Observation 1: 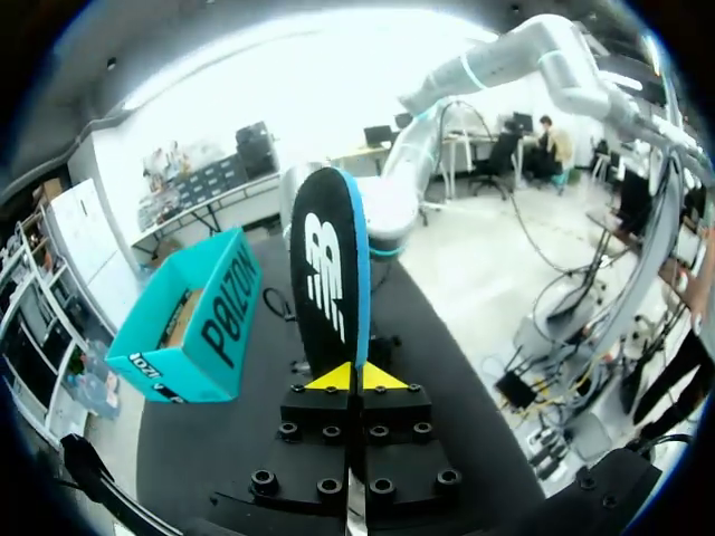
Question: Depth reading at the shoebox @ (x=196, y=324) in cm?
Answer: About 30.2 centimetres from the camera.

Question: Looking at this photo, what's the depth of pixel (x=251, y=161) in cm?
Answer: 214.4 centimetres or so.

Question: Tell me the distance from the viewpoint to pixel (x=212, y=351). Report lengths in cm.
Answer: The camera is 32.6 centimetres from pixel (x=212, y=351).

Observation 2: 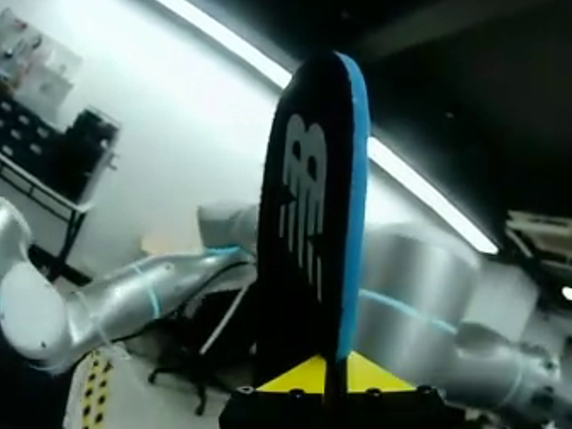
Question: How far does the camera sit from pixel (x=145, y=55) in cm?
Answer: 273.4 centimetres or so.

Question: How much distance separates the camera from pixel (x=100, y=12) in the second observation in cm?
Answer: Roughly 253.0 centimetres from the viewpoint.

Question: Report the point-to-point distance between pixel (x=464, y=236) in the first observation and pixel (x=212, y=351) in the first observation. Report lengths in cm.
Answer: Roughly 214.1 centimetres.

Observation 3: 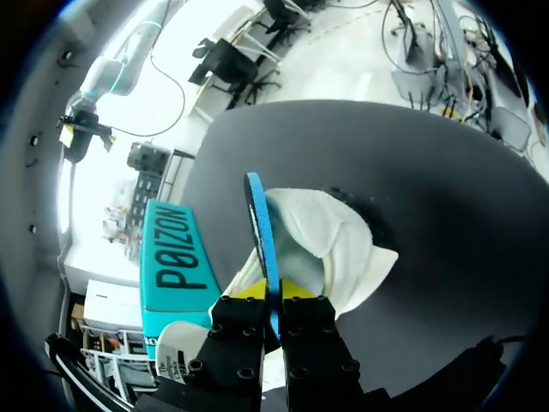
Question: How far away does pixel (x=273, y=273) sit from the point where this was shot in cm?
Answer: Its depth is about 10.7 centimetres.

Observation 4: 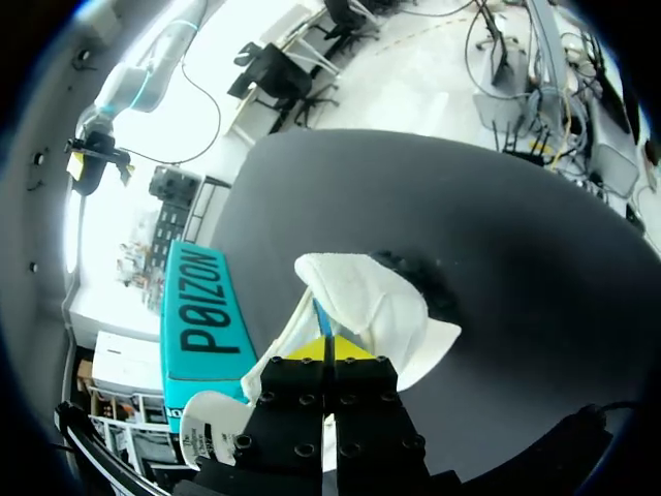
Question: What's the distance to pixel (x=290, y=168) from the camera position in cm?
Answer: I'd say 39.9 centimetres.

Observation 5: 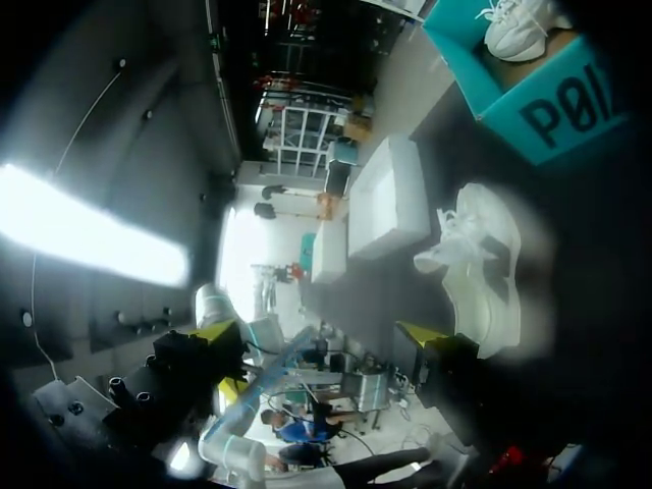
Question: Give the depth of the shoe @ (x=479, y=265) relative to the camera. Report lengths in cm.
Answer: The shoe @ (x=479, y=265) sits about 22.8 centimetres away.

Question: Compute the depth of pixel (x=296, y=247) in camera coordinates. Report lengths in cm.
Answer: Depth: 465.4 centimetres.

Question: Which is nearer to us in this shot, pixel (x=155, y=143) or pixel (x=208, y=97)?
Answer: Pixel (x=155, y=143), it seems.

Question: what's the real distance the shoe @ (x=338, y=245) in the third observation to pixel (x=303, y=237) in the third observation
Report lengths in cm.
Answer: roughly 2.4 centimetres

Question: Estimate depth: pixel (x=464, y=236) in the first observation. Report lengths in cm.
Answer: 202.1 centimetres.

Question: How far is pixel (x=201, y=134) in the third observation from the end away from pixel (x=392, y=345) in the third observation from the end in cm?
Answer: approx 306.6 centimetres

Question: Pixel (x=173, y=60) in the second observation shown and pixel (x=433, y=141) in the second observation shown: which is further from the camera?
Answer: Farther: pixel (x=433, y=141) in the second observation shown

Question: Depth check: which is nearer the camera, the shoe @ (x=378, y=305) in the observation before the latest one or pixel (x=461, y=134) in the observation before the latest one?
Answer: Going with the shoe @ (x=378, y=305) in the observation before the latest one.

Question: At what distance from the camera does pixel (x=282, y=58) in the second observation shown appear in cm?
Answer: It's roughly 281.7 centimetres from the lens.

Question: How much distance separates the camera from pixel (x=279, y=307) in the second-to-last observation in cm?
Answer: About 31.1 centimetres from the camera.

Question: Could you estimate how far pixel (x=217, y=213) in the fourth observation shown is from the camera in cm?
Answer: The camera is 269.1 centimetres from pixel (x=217, y=213) in the fourth observation shown.

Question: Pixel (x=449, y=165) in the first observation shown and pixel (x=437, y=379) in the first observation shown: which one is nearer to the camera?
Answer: I'd say pixel (x=437, y=379) in the first observation shown.

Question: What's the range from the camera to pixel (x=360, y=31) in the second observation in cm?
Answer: I'd say 268.8 centimetres.

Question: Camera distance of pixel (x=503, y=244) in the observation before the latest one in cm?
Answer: It's roughly 13.0 centimetres from the lens.

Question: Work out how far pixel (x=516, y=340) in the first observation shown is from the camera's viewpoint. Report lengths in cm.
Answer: About 90.3 centimetres.

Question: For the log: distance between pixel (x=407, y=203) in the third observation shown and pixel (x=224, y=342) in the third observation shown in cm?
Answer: I get 17.2 centimetres.

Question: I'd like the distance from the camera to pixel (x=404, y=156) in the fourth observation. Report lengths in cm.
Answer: Somewhere near 21.7 centimetres.

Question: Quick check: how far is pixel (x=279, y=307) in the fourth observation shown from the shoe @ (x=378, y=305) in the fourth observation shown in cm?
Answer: Around 22.3 centimetres.

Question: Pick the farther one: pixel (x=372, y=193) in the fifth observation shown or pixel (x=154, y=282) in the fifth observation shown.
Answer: Pixel (x=154, y=282) in the fifth observation shown, it's more distant.

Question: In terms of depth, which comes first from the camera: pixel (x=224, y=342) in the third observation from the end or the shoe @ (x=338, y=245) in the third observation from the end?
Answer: Pixel (x=224, y=342) in the third observation from the end is in front.

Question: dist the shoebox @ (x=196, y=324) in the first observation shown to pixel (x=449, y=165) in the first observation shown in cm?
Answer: About 323.9 centimetres, straight-line.

